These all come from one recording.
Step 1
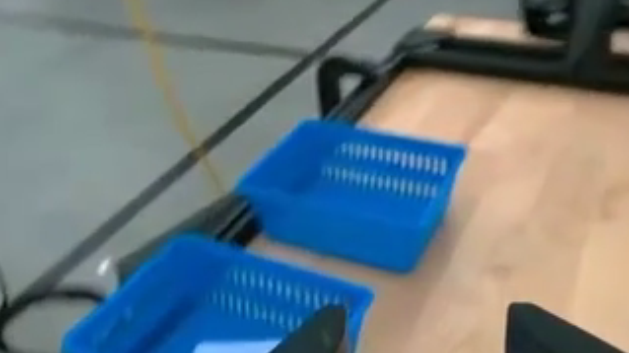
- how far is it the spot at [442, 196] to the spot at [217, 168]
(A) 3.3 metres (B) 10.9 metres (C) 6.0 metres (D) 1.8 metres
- (D)
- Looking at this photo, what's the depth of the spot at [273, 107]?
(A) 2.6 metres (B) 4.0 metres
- (A)
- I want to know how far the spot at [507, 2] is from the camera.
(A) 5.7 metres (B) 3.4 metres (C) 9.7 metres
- (B)
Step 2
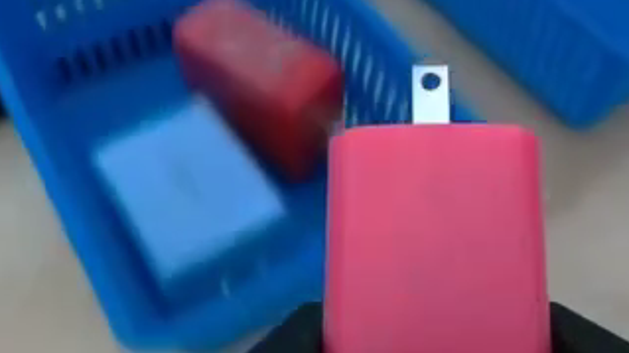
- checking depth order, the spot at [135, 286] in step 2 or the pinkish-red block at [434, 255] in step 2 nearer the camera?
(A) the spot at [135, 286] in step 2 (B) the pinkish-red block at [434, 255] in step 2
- (B)
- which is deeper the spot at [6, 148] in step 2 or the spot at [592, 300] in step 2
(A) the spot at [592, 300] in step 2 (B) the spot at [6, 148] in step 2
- (B)
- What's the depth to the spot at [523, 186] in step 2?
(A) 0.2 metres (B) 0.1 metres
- (B)
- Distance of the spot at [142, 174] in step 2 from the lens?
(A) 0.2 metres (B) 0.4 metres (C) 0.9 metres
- (A)
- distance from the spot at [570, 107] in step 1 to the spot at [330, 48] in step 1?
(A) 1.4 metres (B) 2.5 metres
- (B)
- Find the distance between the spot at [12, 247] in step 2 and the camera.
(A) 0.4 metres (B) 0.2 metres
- (B)
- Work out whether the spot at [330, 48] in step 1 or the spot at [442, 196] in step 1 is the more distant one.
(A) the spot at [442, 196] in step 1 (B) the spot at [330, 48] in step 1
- (B)
